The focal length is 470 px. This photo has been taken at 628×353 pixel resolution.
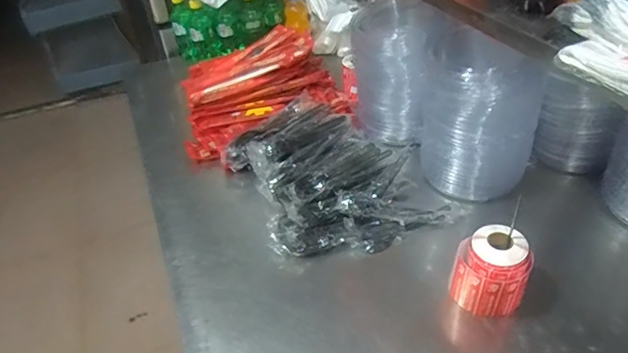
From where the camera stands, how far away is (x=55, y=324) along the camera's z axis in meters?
1.82

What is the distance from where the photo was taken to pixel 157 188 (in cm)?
87.4

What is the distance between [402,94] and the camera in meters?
0.86

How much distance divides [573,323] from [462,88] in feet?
1.13

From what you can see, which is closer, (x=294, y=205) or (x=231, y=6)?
(x=294, y=205)

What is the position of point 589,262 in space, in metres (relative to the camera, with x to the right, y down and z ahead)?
(0.460, 0.144, 0.776)

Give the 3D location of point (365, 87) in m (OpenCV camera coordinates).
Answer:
(0.100, -0.175, 0.915)

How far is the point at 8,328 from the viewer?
1.78m

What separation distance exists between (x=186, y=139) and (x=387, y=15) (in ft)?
1.51

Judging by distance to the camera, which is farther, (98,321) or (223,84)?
(98,321)

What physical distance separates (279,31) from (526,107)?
2.230 ft

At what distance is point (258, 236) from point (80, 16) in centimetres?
231.4

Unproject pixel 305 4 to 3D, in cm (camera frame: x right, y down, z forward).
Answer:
(-2.2, -45.9, 124.0)

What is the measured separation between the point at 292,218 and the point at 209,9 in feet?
2.44

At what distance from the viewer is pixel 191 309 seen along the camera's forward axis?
0.65 meters

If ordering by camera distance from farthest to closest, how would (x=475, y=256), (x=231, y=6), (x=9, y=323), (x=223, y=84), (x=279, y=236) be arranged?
(x=9, y=323)
(x=231, y=6)
(x=223, y=84)
(x=279, y=236)
(x=475, y=256)

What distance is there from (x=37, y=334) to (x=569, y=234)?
1.89 meters

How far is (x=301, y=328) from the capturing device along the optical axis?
612mm

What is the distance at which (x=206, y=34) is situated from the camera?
125.1 cm

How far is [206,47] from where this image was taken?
1.27m

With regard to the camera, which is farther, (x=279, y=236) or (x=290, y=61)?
(x=290, y=61)

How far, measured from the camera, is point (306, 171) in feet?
2.50

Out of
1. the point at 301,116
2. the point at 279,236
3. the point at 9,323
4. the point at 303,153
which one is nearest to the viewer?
the point at 279,236
